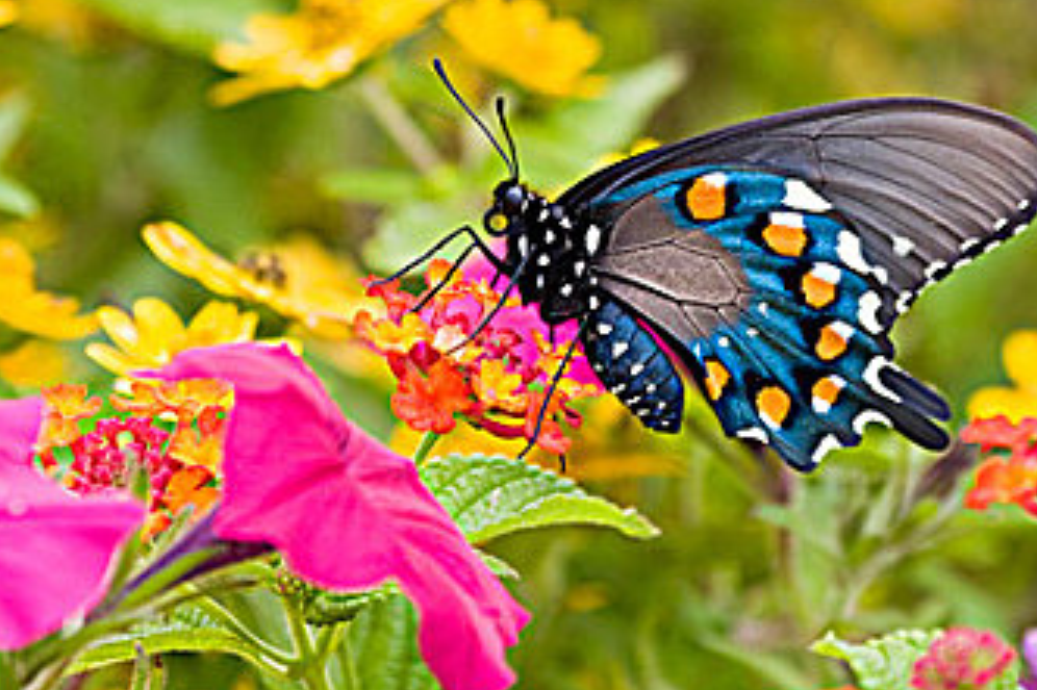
> How much does the butterfly measure along its longest side, in centimetres? Answer in JSON.
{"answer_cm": 7.1}
> Along the viewing direction, how far away is the pink petunia flower at (351, 513), in centimetres? Answer in JSON.
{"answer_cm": 27.2}
